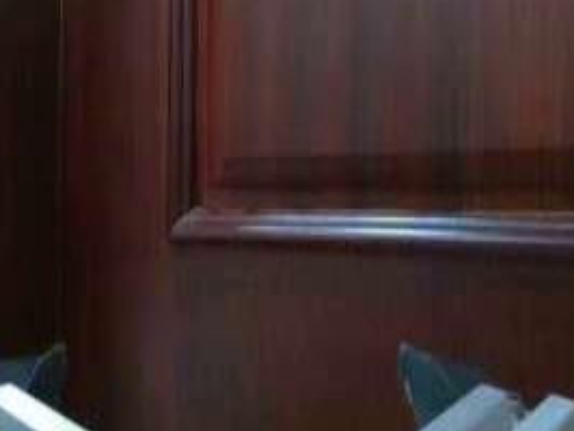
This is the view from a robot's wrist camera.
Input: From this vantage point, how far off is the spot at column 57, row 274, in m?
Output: 0.590 metres.
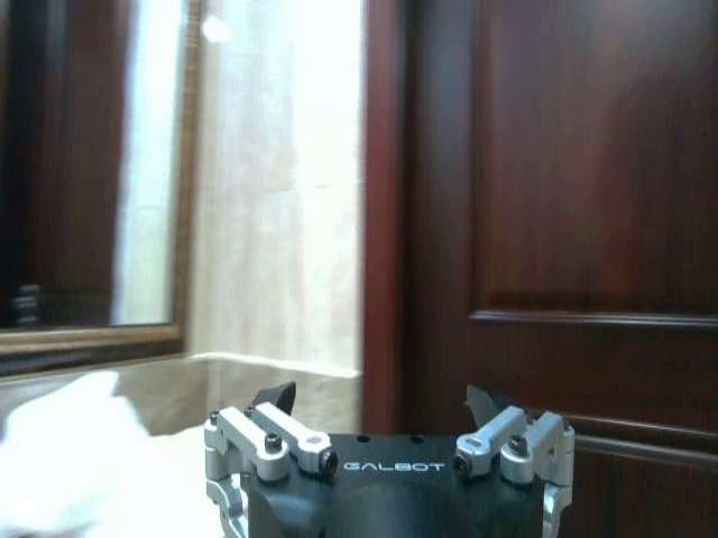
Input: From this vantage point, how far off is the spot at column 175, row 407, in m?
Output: 0.762 metres.
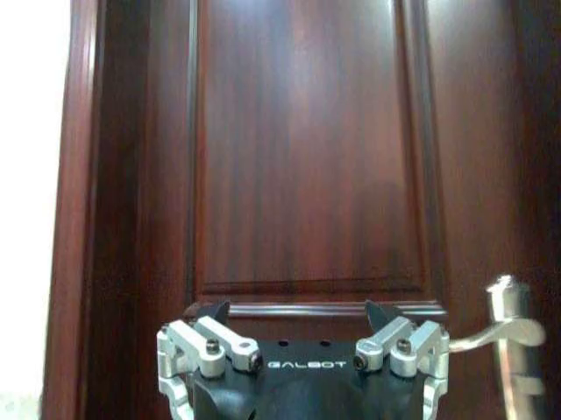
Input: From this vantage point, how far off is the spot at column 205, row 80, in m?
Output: 0.587 metres.
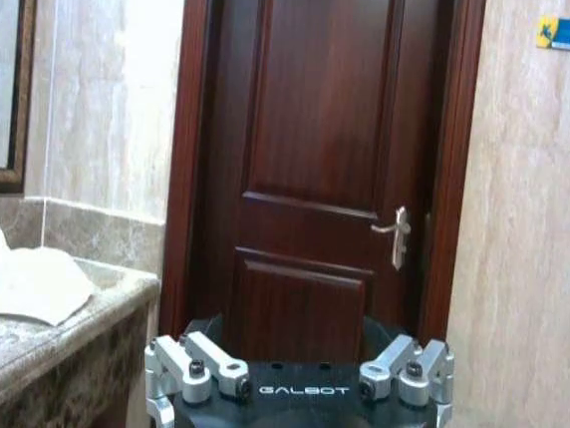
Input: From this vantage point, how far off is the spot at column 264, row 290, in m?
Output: 1.058 metres.
